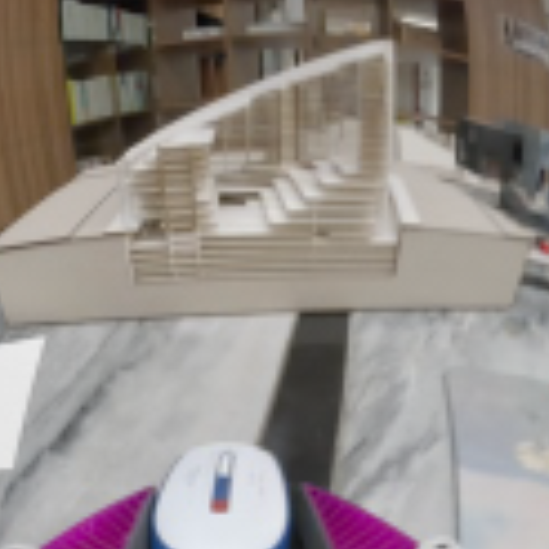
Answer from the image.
* **the spot at pixel (283, 372) depth:** 28.6 centimetres.
* **the spot at pixel (176, 55) depth:** 282.2 centimetres.
* **the spot at pixel (506, 341) depth:** 33.1 centimetres.
* **the spot at pixel (87, 37) depth:** 170.8 centimetres.
